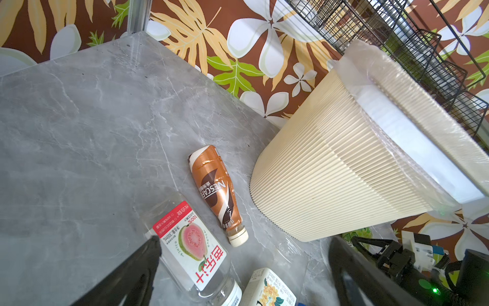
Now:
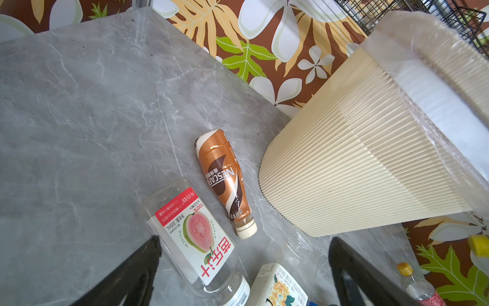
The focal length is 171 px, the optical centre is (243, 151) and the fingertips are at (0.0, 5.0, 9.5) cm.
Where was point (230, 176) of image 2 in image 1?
[222, 189]
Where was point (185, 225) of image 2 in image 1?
[180, 236]
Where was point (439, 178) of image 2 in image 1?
[402, 183]
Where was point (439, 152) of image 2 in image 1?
[398, 162]
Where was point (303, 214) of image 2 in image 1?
[292, 220]
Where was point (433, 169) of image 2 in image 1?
[395, 176]
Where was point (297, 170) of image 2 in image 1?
[283, 180]
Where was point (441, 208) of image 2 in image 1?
[409, 209]
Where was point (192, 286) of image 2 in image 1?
[188, 293]
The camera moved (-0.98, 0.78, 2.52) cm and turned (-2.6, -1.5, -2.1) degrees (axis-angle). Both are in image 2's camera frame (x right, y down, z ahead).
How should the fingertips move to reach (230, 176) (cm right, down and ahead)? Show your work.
In image 1: (222, 189)
Lens distortion: small
Corrected for the turn = (222, 189) rotated by (2.6, 1.5, 2.1) degrees = (225, 180)
Shift in x = 225 − 230 = -5 px, too small to triangulate
Depth ≈ 25.7 cm
Right of the camera ≈ -1.9 cm
Down from the camera ≈ 3.6 cm
From the fingertips = (right, down, depth) − fingertips = (-1.9, 3.6, 25.7) − (0.0, 5.0, 9.5) = (-1.9, -1.4, 16.2) cm
Between the fingers? no
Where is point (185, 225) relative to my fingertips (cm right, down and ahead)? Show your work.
In image 1: (180, 236)
Lens distortion: small
Corrected for the turn = (180, 236) rotated by (2.6, 1.5, 2.1) degrees = (183, 224)
Shift in x = 183 − 185 = -2 px, too small to triangulate
Depth ≈ 19.5 cm
Right of the camera ≈ -6.6 cm
Down from the camera ≈ 7.9 cm
From the fingertips = (right, down, depth) − fingertips = (-6.6, 7.9, 19.5) − (0.0, 5.0, 9.5) = (-6.6, 2.9, 10.0) cm
Between the fingers? no
